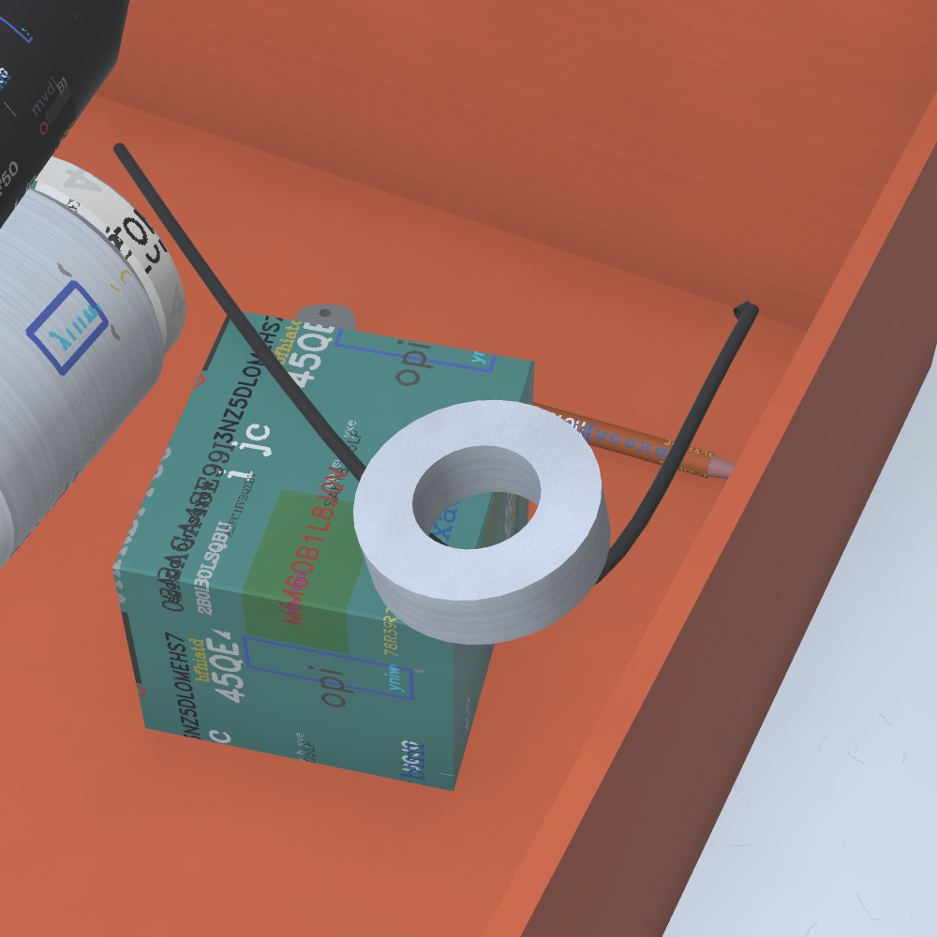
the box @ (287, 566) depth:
0.52 m.
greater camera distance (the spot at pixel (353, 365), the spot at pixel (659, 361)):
The spot at pixel (659, 361).
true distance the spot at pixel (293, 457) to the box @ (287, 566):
0.04 m.
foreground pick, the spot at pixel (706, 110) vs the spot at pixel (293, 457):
The spot at pixel (293, 457).
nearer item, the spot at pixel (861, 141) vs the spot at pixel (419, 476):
The spot at pixel (419, 476).
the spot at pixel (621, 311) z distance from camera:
0.70 m.
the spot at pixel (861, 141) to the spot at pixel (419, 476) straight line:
0.22 m.
